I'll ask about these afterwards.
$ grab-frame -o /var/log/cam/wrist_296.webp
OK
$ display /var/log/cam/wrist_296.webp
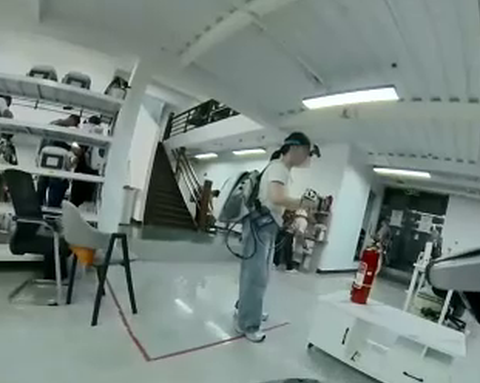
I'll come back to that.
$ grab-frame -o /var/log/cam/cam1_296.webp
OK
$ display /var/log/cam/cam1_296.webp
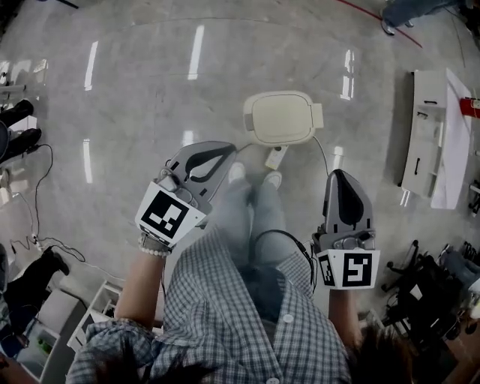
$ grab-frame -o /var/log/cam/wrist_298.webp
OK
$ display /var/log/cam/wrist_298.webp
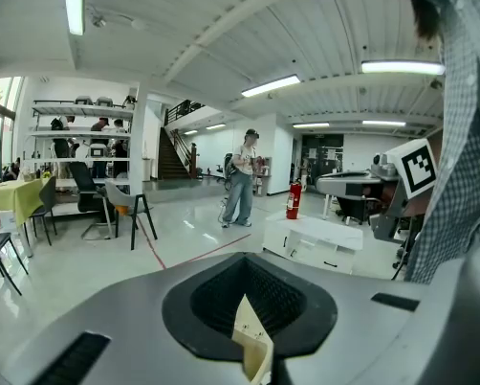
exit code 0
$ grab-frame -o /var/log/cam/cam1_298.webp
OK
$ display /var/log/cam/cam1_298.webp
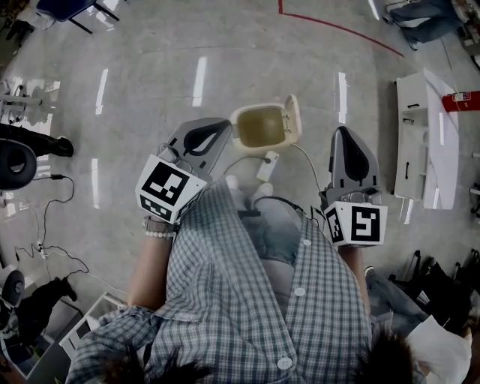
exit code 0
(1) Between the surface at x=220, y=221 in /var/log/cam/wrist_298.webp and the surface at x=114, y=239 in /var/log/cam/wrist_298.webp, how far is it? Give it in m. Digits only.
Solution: 1.67
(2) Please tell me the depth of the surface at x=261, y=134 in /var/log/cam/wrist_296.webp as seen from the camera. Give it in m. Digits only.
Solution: 5.47
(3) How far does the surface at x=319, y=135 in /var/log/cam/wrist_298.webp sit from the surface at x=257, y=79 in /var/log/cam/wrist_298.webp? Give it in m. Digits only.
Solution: 4.06
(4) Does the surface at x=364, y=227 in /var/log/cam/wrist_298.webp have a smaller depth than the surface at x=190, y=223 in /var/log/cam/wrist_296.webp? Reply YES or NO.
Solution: YES.
